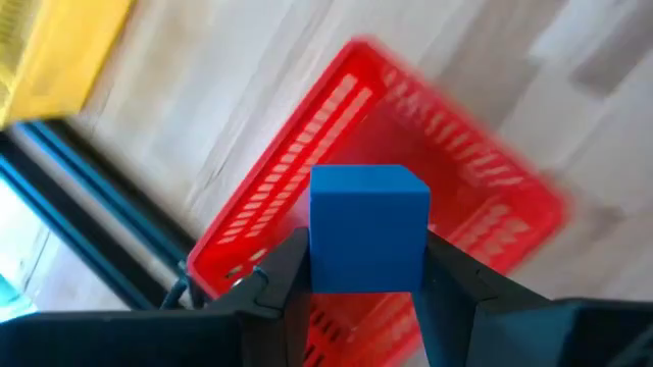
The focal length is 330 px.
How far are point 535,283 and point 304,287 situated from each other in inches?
6.03

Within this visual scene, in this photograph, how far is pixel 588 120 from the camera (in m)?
0.162

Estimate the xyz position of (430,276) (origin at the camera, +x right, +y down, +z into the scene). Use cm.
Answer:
(2.5, 2.2, 8.1)

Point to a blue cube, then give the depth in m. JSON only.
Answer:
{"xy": [368, 226], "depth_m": 0.084}

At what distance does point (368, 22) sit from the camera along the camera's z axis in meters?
0.188

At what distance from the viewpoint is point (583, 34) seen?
158 millimetres

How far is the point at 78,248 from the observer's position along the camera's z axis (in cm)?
26.2

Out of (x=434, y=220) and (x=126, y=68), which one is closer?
(x=434, y=220)

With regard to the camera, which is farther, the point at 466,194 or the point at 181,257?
the point at 181,257

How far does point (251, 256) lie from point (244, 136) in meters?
0.079

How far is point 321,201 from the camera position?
83 millimetres

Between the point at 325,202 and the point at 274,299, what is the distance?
2.9cm

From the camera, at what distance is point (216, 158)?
0.749ft

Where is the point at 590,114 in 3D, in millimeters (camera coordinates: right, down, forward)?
(129, -36, 161)

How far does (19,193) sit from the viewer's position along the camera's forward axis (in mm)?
278

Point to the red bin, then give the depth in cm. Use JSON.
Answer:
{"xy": [439, 204], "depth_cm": 18.7}

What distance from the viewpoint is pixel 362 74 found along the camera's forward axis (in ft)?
0.522

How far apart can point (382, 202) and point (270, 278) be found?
32 mm

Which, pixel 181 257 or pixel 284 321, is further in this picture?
pixel 181 257
